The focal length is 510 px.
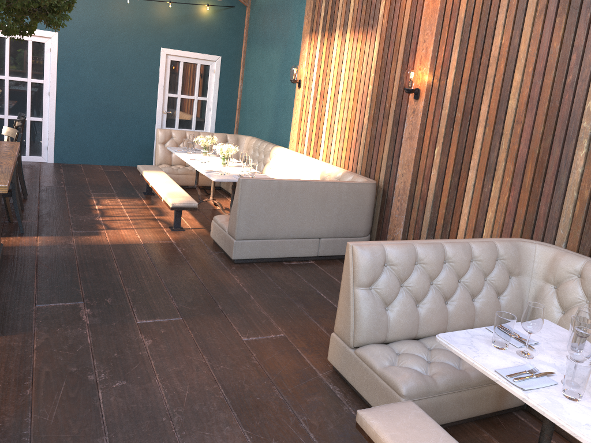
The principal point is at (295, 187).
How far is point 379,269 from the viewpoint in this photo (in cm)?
309

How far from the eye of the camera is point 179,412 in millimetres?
2686

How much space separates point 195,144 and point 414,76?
3505mm

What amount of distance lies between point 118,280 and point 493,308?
294 centimetres

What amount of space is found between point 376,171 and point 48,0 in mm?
3662

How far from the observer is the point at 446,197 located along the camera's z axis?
4820mm

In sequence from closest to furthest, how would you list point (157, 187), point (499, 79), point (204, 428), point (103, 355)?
point (204, 428) → point (103, 355) → point (499, 79) → point (157, 187)

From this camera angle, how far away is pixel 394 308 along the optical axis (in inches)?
123

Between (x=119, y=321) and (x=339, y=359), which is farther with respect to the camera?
(x=119, y=321)

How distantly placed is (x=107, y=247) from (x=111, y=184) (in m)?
3.01

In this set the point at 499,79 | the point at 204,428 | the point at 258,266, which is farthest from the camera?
the point at 258,266

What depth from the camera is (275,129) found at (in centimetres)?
856

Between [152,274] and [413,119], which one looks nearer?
[152,274]

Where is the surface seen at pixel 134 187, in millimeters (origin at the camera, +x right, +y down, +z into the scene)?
(-2466, 2, 7808)

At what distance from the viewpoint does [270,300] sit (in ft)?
13.9

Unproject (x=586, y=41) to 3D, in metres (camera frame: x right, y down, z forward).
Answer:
(2.08, -1.04, 3.64)

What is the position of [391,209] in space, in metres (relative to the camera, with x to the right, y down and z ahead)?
(1.05, 0.24, 5.59)

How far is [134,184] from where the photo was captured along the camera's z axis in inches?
314

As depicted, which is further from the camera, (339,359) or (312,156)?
(312,156)

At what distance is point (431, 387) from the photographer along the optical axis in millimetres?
2694

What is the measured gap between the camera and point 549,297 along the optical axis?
3506 millimetres

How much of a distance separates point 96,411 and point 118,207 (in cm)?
420

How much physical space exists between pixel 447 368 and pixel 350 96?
414cm
